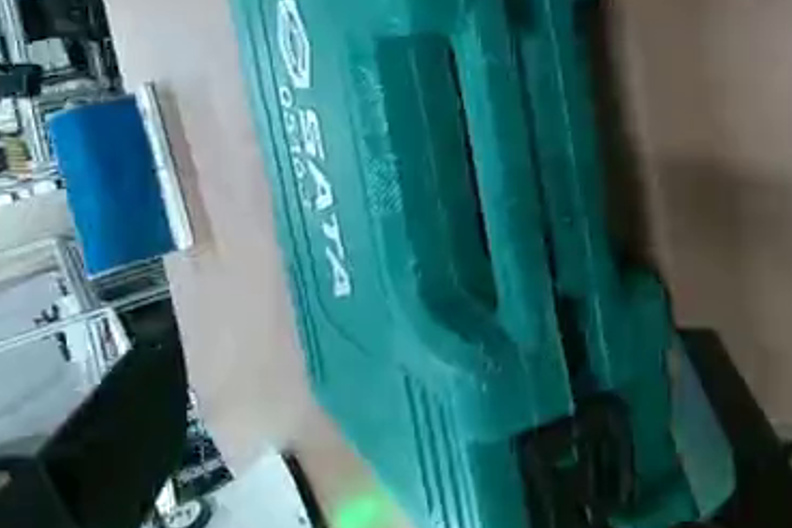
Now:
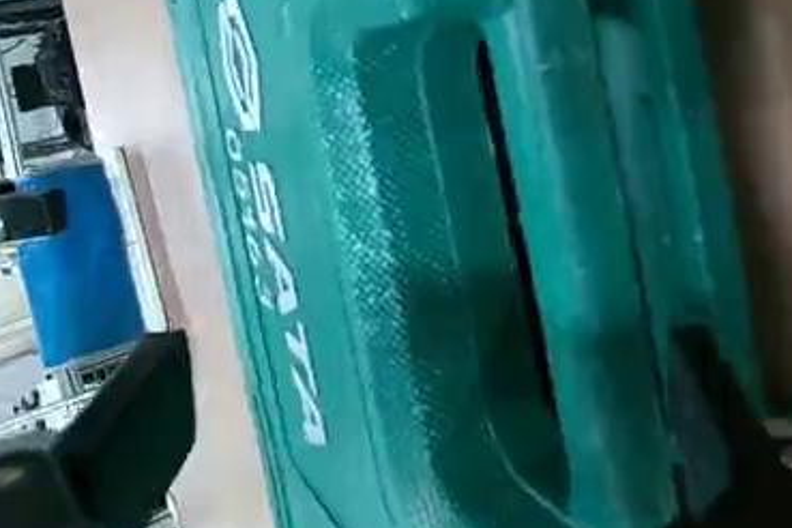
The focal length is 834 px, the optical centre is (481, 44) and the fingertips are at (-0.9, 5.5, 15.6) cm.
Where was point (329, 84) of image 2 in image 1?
[359, 64]
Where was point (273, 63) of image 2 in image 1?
[321, 46]
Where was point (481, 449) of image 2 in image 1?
[447, 284]
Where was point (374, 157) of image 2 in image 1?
[386, 110]
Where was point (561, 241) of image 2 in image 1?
[491, 160]
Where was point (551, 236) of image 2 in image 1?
[486, 157]
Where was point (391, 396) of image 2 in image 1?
[395, 255]
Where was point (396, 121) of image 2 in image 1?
[399, 89]
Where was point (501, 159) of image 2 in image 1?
[461, 112]
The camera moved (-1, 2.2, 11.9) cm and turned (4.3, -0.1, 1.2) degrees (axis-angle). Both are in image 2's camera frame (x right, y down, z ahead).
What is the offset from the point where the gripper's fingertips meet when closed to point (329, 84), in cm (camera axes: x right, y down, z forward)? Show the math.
In image 1: (359, 64)
Lens distortion: small
With the camera's turn undone = (359, 64) rotated by (-4.3, 0.1, -1.2) degrees = (361, 129)
Shift in y = 129 - 84 = 45 px
Pixels from centre = 129 - 44 = 85 px
Depth = (focal length * move down - pixels from centre * move ahead) / shift = (834 * 2.2 - 85 * 11.9) / 45 = (1834.8 - 1011.5) / 45 = 823.3 / 45 = 18.3 cm
Right of the camera = (x - centre x) * depth / focal length = (329 - 481) * 18.3 / 834 = -3.3 cm
Down from the camera = (y - centre y) * depth / focal length = (84 - 44) * 18.3 / 834 = 0.9 cm
Offset = (right, down, depth) - fingertips = (-3.3, 0.9, 18.3) - (-0.9, 5.5, 15.6) = (-2.4, -4.6, 2.7) cm
Between the fingers? no
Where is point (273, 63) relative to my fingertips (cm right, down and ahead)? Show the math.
In image 1: (321, 46)
Lens distortion: small
With the camera's turn undone = (321, 46) rotated by (-4.3, 0.1, -1.2) degrees = (323, 112)
Shift in x = 323 - 273 = 50 px
Pixels from centre = 323 - 481 = -158 px
Depth = (focal length * move right - pixels from centre * move ahead) / shift = (834 * (-1) - (-158) * 11.9) / 50 = (-834 - (-1880.2)) / 50 = 1046.2 / 50 = 20.9 cm
Right of the camera = (x - centre x) * depth / focal length = (273 - 481) * 20.9 / 834 = -5.2 cm
Down from the camera = (y - centre y) * depth / focal length = (63 - 44) * 20.9 / 834 = 0.5 cm
Offset = (right, down, depth) - fingertips = (-5.2, 0.5, 20.9) - (-0.9, 5.5, 15.6) = (-4.3, -5.0, 5.3) cm
Between the fingers? no
